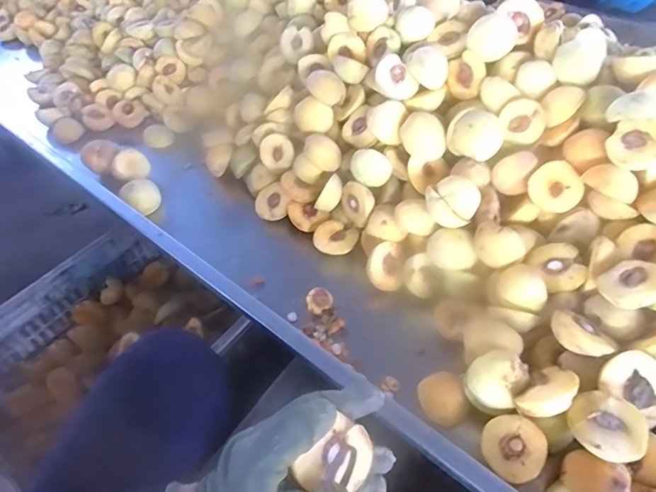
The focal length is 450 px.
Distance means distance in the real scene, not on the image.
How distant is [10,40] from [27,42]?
4.5cm

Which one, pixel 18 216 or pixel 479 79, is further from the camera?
pixel 18 216

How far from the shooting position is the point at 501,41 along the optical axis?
61.6 cm

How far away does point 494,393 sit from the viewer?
0.448 meters

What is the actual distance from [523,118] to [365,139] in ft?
0.691

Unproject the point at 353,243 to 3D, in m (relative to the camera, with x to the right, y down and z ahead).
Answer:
(0.036, -0.004, 0.641)

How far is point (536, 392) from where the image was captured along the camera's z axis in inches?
17.04

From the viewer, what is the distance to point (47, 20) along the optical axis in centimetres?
115.3

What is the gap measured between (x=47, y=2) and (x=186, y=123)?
2.411 ft

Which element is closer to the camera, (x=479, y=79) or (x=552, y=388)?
(x=552, y=388)

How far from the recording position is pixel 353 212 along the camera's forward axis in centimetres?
65.2

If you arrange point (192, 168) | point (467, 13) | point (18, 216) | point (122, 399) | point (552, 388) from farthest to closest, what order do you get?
point (18, 216)
point (192, 168)
point (467, 13)
point (122, 399)
point (552, 388)

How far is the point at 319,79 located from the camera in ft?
2.219

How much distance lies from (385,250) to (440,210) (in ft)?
0.317

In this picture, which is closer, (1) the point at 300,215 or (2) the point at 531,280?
(2) the point at 531,280

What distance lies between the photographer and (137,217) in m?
0.641

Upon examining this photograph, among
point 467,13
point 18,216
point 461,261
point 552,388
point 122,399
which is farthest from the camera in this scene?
point 18,216

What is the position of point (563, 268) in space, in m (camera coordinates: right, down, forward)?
(0.268, 0.025, 0.510)

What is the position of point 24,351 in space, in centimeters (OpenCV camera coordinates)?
(-54.9, 19.0, 81.1)

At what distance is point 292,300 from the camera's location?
600 mm

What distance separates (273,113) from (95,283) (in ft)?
1.613

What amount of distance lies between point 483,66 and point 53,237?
1.234 meters

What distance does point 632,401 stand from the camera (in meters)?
0.431
